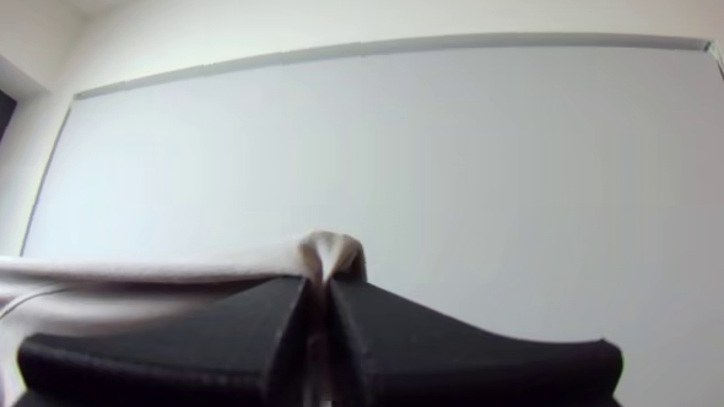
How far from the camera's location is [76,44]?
1261 mm

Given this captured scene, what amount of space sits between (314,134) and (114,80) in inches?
28.70

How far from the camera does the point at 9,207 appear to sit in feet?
3.379

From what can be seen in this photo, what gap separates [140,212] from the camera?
83.3 cm

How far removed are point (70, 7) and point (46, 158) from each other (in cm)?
72.6

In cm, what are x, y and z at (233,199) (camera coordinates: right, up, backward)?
(-24.3, 0.7, -77.7)

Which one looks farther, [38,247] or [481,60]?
[38,247]

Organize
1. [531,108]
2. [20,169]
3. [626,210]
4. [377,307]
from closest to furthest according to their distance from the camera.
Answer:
[377,307] → [626,210] → [531,108] → [20,169]

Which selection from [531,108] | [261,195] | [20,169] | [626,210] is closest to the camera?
[626,210]

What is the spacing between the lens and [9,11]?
1.048m

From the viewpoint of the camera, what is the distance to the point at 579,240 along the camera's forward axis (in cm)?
59.1

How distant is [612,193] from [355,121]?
0.472 metres

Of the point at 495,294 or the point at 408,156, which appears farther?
the point at 408,156

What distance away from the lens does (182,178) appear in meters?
0.833

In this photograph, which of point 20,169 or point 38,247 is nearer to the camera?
point 38,247

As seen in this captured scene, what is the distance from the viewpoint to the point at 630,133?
2.011 feet

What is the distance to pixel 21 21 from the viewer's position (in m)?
1.103

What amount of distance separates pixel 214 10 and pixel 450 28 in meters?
0.667

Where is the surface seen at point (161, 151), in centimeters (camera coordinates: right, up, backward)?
(-45.6, 11.5, -88.2)

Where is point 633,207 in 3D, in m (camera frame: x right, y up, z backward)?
(0.439, -0.016, -0.578)

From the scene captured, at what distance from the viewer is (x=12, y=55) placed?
3.576 ft

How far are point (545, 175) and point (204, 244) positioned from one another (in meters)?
0.619

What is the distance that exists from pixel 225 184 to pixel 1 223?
94.7cm
